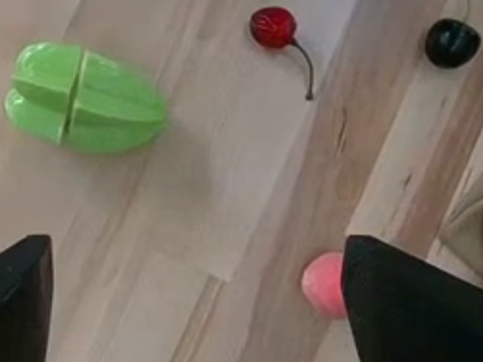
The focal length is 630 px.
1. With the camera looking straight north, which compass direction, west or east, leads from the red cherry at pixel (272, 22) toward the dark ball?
East.
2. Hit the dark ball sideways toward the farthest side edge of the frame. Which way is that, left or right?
Left.
